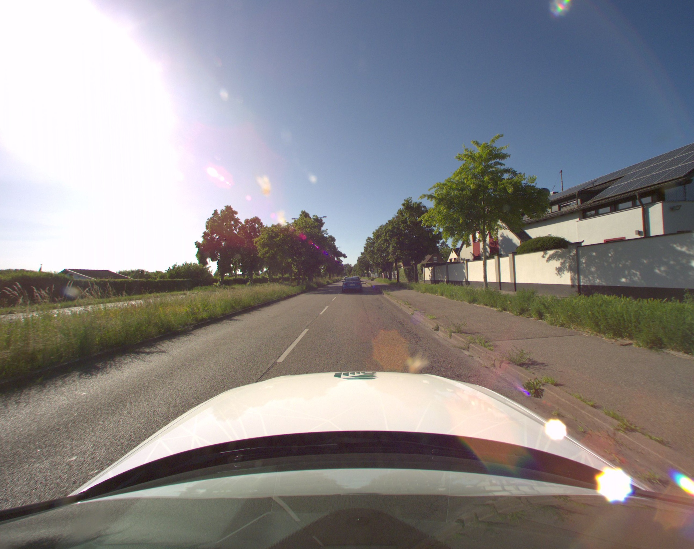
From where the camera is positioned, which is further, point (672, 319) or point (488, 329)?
point (488, 329)

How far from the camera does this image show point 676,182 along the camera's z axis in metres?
11.5

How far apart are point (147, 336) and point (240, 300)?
6.59 m

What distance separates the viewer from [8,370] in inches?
163

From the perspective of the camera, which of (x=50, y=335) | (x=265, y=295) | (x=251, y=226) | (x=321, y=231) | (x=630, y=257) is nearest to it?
(x=50, y=335)

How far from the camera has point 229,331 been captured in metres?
7.79

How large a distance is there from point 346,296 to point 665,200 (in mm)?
18188

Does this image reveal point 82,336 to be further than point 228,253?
No

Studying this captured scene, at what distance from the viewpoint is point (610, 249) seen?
8924 mm

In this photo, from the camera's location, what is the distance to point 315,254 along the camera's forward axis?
39.0m

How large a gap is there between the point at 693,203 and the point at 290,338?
1964 centimetres

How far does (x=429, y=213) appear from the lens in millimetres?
12477

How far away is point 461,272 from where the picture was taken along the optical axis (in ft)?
70.2

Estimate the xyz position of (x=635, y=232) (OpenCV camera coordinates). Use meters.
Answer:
(14.66, -2.05, 13.43)

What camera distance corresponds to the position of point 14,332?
482cm

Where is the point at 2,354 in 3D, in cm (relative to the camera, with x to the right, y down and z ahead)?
(-562, 129, 418)

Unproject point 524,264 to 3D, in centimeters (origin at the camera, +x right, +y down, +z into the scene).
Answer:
(894, -44, 1341)

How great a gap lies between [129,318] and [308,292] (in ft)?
66.0

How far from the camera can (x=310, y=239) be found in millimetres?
30367

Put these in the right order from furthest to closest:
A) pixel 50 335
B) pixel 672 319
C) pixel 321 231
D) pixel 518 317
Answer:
1. pixel 321 231
2. pixel 518 317
3. pixel 50 335
4. pixel 672 319

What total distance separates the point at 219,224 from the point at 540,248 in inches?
1722

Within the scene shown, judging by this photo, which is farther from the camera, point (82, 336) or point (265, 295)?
point (265, 295)

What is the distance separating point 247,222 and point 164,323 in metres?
52.8
